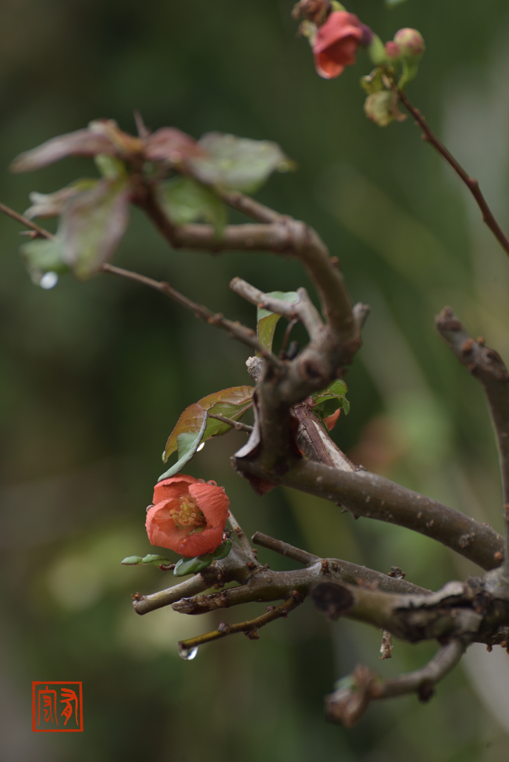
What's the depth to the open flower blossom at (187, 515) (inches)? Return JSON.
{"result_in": 13.4}
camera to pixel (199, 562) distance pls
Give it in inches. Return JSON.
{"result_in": 13.0}
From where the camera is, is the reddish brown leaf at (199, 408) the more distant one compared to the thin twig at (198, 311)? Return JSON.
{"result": true}
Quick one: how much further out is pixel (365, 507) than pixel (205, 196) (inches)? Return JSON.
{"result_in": 3.0}
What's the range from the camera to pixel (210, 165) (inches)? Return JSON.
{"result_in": 9.0}
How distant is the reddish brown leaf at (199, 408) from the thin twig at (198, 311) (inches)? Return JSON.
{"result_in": 3.0}
